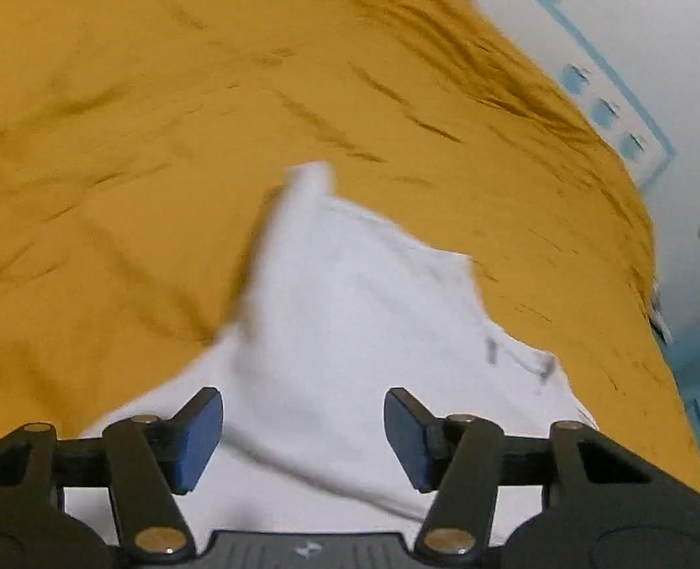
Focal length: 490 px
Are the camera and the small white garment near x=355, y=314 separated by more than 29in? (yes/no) no
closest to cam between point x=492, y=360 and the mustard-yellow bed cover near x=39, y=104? mustard-yellow bed cover near x=39, y=104
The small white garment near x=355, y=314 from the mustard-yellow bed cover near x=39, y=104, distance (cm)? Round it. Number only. 25
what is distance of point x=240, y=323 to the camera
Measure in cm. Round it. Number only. 26
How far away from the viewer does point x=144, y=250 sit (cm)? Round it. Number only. 25
